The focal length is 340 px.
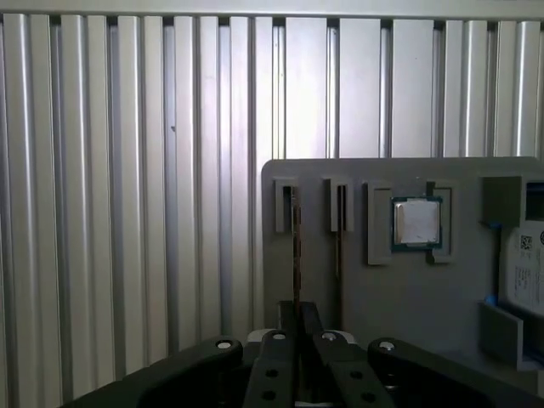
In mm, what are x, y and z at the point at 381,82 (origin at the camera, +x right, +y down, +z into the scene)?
(79, -92, 244)

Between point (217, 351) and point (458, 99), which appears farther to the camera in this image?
point (458, 99)

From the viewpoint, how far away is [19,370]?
0.247m

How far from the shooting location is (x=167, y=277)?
0.248 m

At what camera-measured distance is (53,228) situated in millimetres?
243

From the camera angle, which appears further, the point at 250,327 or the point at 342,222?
the point at 250,327

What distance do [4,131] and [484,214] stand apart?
350mm

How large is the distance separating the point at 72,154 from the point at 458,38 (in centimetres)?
29.3

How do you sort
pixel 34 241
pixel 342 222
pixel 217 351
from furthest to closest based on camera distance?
pixel 34 241 > pixel 342 222 > pixel 217 351

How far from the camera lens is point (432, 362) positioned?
0.094 metres

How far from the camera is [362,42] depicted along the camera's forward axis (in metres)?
0.241

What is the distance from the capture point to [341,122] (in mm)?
244

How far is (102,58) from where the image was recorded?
23.8cm

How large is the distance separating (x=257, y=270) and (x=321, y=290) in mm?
49

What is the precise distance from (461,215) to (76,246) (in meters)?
0.281

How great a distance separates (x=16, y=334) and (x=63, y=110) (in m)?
0.168

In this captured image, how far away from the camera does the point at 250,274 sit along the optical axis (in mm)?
249

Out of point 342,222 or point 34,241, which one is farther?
point 34,241

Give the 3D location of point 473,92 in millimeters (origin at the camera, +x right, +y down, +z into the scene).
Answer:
(149, -86, 246)

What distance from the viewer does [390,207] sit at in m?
0.231

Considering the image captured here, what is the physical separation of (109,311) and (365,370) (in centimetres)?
21.8

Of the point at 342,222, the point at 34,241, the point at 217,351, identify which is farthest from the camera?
the point at 34,241

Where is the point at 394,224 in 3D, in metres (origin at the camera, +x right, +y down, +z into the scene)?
(0.084, 0.012, 0.231)
